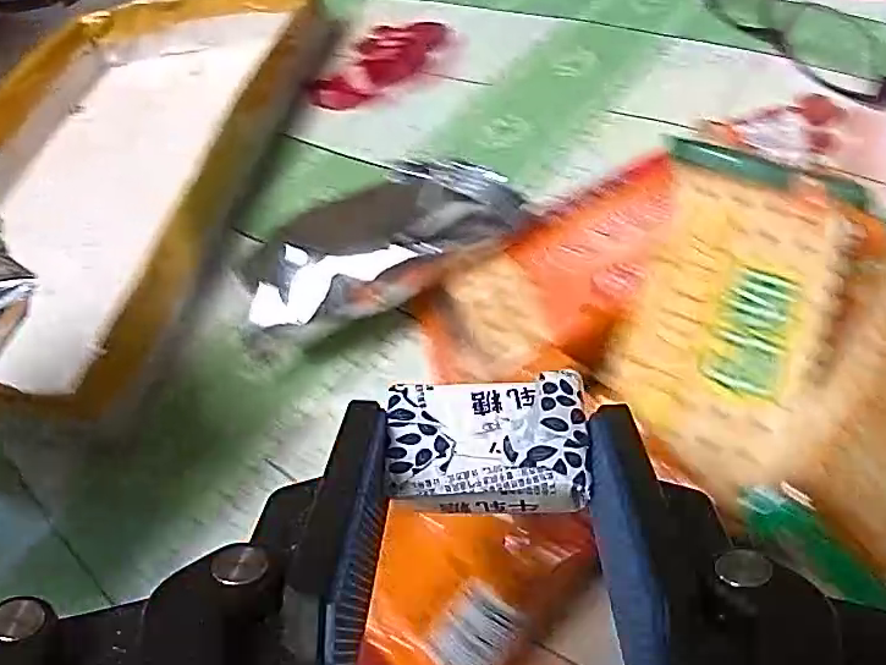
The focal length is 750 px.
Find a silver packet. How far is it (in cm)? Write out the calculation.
Position in the image: (367, 251)
Opposite edges: (247, 313), (502, 179)
Size in pixels = √((502 − 247)² + (313 − 179)²) = 288 px
Physical size ≈ 9.4 cm
Distance from the camera = focal length × physical size / size in pixels = 750 × 9.4 / 288 = 24.5 cm
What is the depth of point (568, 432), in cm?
11.7
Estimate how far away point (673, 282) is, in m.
0.18
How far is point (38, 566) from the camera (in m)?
0.20
